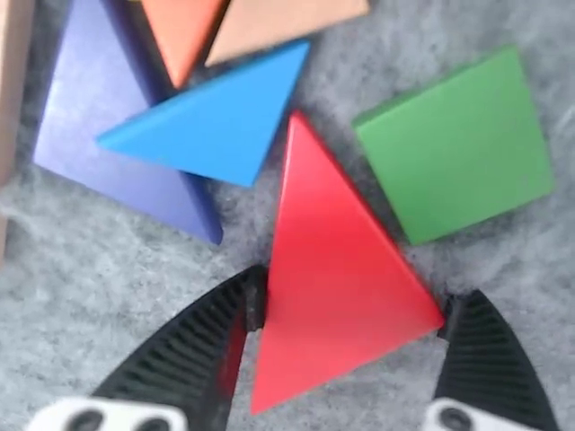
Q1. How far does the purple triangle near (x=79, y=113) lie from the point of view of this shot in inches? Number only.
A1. 3.5

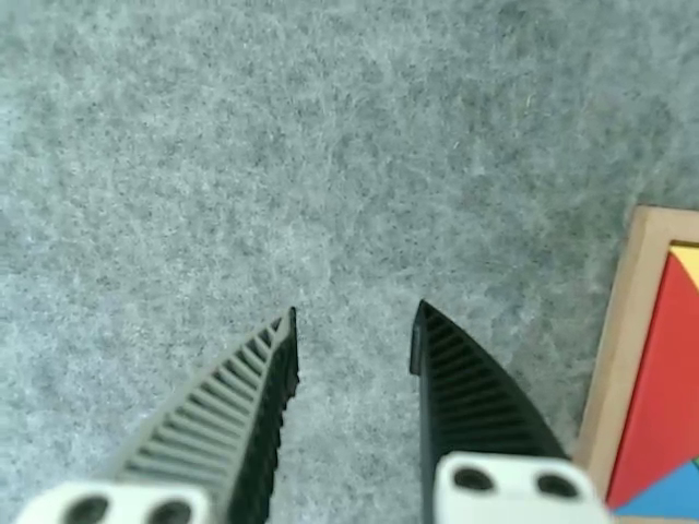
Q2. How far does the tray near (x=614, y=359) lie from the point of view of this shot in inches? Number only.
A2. 6.1

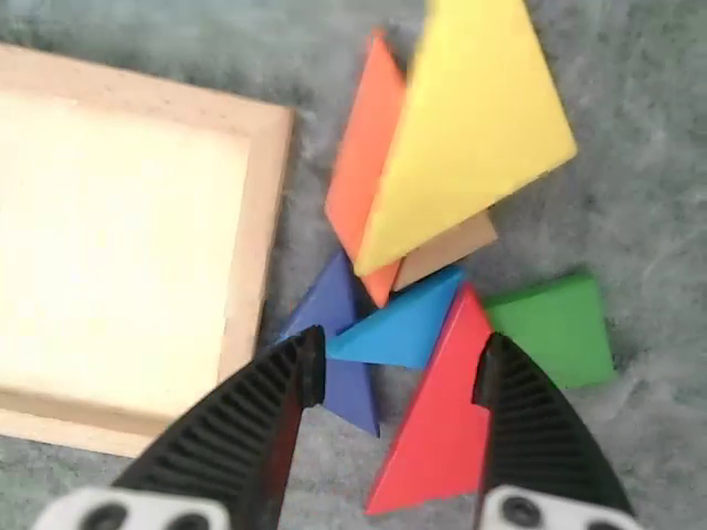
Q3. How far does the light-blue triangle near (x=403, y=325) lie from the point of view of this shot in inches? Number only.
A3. 5.9

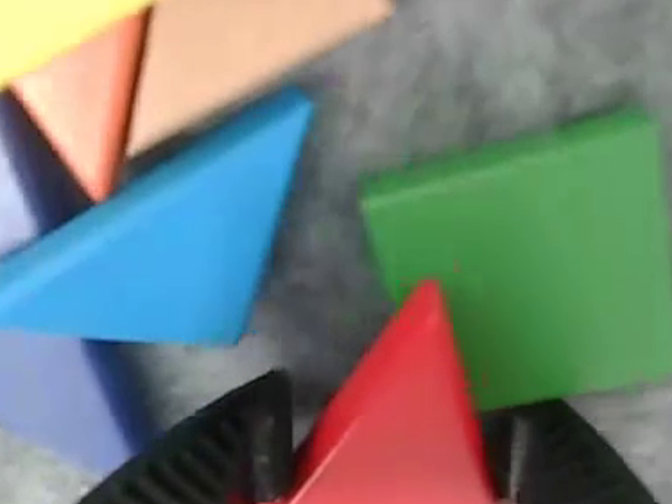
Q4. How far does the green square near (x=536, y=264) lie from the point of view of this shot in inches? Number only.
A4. 3.9

